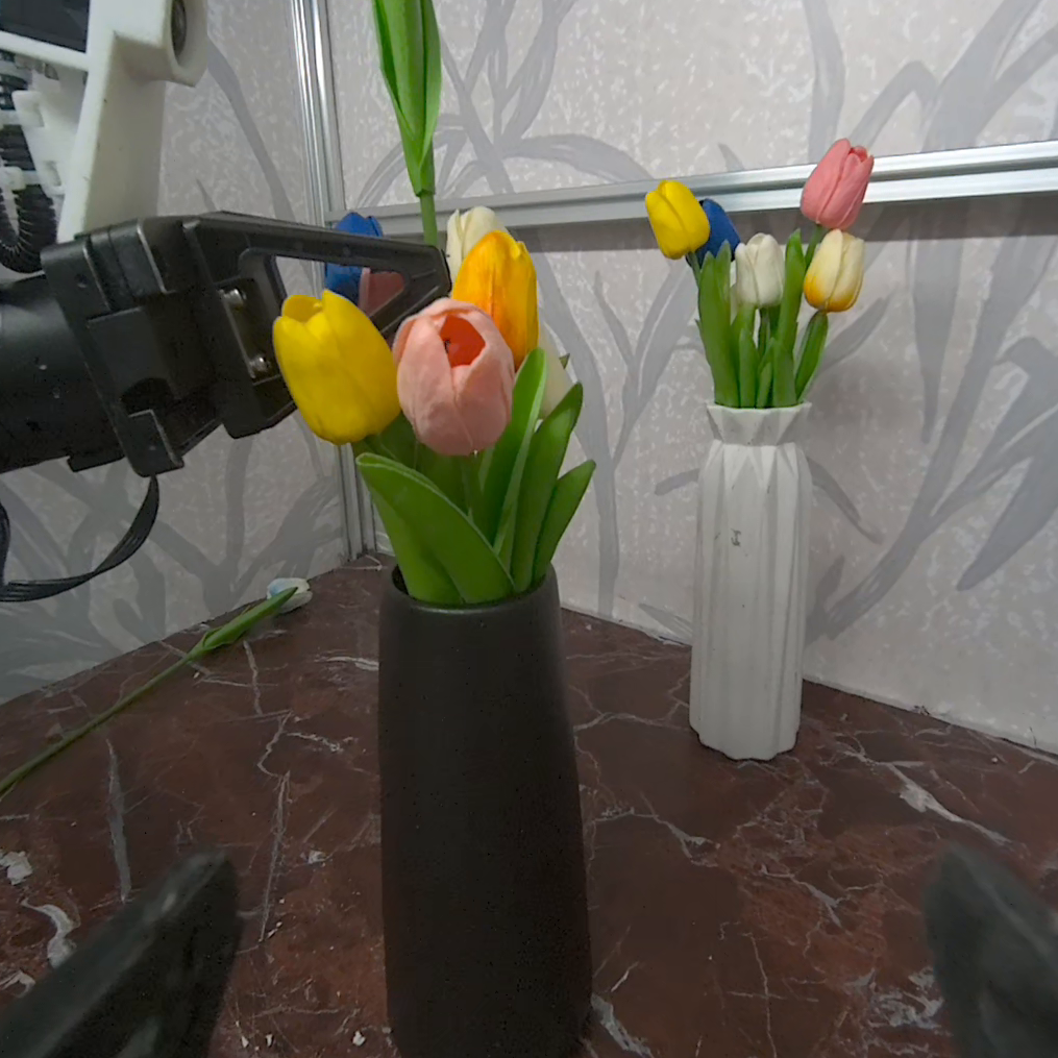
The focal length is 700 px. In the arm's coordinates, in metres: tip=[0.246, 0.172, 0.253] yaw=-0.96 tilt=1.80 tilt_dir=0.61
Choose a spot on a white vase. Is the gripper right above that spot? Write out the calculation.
White vase: at (756, 489)
Spot straight below the gripper: below the picture
Offset right in the picture ≈ 0.123 m
Offset up in the picture ≈ 0.372 m
Picture right, in the arm's axes = (cos(yaw), sin(yaw)) = (cos(-0.96), sin(-0.96)) = (0.574, -0.819)
Picture up, in the arm's axes = (-sin(yaw), cos(yaw)) = (0.819, 0.574)
Move = offset right * picture right + offset up * picture up = 0.123 * (0.574, -0.819) + 0.372 * (0.819, 0.574) = (0.375, 0.113) m
Target = tip + move = (0.246, 0.172) + (0.375, 0.113) = (0.621, 0.285) m
Distance to move = sqrt(0.375^2 + 0.113^2) = 0.392 m
Lined up (within 0.02 m)? 0.392 >= 0.02, so no
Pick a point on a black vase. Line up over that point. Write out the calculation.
Black vase: at (485, 841)
Spot straight below the gripper: below the picture
Offset right in the picture ≈ -0.037 m
Offset up in the picture ≈ 0.159 m
Picture right, in the arm's axes = (cos(yaw), sin(yaw)) = (cos(-0.96), sin(-0.96)) = (0.574, -0.819)
Picture up, in the arm's axes = (-sin(yaw), cos(yaw)) = (0.819, 0.574)
Move = offset right * picture right + offset up * picture up = -0.037 * (0.574, -0.819) + 0.159 * (0.819, 0.574) = (0.109, 0.122) m
Target = tip + move = (0.246, 0.172) + (0.109, 0.122) = (0.355, 0.294) m
Distance to move = sqrt(0.109^2 + 0.122^2) = 0.164 m
Lined up before the move (within 0.02 m)? 0.164 >= 0.02, so no
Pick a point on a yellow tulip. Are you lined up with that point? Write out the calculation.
Yellow tulip: at (331, 350)
Spot straight below the gripper: below the picture
Offset right in the picture ≈ -0.069 m
Offset up in the picture ≈ 0.133 m
Picture right, in the arm's axes = (cos(yaw), sin(yaw)) = (cos(-0.96), sin(-0.96)) = (0.574, -0.819)
Picture up, in the arm's axes = (-sin(yaw), cos(yaw)) = (0.819, 0.574)
Move = offset right * picture right + offset up * picture up = -0.069 * (0.574, -0.819) + 0.133 * (0.819, 0.574) = (0.069, 0.133) m
Target = tip + move = (0.246, 0.172) + (0.069, 0.133) = (0.315, 0.305) m
Distance to move = sqrt(0.069^2 + 0.133^2) = 0.150 m
Lined up (within 0.02 m)? 0.150 >= 0.02, so no
